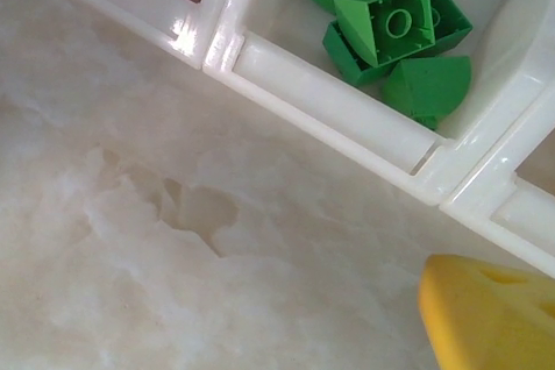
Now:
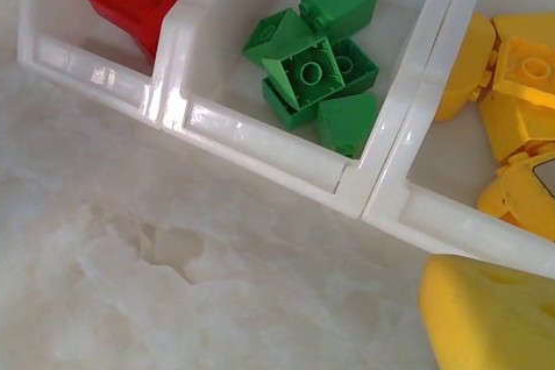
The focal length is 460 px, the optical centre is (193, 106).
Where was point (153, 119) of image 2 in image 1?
[191, 55]
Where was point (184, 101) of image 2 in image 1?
[238, 38]
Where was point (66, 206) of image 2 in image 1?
[74, 147]
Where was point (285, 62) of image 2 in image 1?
[373, 5]
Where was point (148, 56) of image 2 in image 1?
out of view
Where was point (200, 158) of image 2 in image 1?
[239, 108]
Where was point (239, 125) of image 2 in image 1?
[304, 76]
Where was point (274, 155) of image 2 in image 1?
[343, 119]
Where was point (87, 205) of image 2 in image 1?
[99, 149]
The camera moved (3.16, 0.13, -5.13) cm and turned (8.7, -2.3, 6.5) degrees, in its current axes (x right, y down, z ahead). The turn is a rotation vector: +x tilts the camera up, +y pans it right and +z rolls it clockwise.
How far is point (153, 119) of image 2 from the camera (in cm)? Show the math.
In image 1: (191, 55)
Lens distortion: small
Corrected for the turn = (191, 55) rotated by (-8.7, 2.3, -6.5) degrees = (208, 124)
Parallax in x = 208 - 153 = 55 px
Pixels from centre = 208 - 193 = 15 px
Depth = (focal length × move right - pixels from centre × move ahead) / parallax = (460 × 3.16 - 15 × (-5.13)) / 55 = (1453.6 - (-76.95)) / 55 = 1530.55 / 55 = 27.8 cm
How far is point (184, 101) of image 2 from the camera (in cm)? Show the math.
In image 1: (238, 38)
Lens distortion: small
Corrected for the turn = (238, 38) rotated by (-8.7, 2.3, -6.5) degrees = (252, 102)
Parallax in x = 252 - 184 = 68 px
Pixels from centre = 252 - 193 = 59 px
Depth = (focal length × move right - pixels from centre × move ahead) / parallax = (460 × 3.16 - 59 × (-5.13)) / 68 = (1453.6 - (-302.67)) / 68 = 1756.27 / 68 = 25.8 cm
